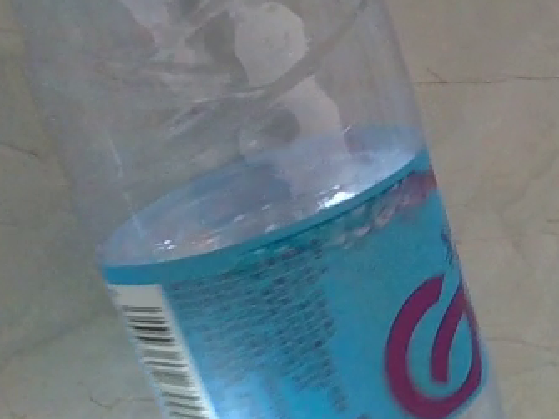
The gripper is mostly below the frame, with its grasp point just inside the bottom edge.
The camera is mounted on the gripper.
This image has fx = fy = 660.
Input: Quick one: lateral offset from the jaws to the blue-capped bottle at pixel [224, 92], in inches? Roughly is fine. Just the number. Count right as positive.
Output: -1
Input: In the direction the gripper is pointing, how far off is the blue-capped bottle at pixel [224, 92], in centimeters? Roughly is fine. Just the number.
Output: 9
